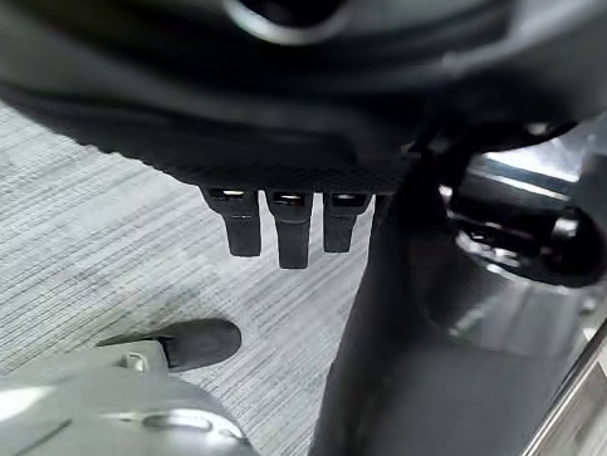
> ok so the spot at pixel <284, 244> and the spot at pixel <466, 357>, which one is further away from the camera in this shot
A) the spot at pixel <284, 244>
B) the spot at pixel <466, 357>
A
> ok so the spot at pixel <241, 249> and the spot at pixel <187, 361>, which one is further away from the camera in this shot
A) the spot at pixel <187, 361>
B) the spot at pixel <241, 249>
A
> ok so the spot at pixel <498, 119> and the spot at pixel <83, 274>, which one is further away from the camera in this shot
A) the spot at pixel <498, 119>
B) the spot at pixel <83, 274>
B
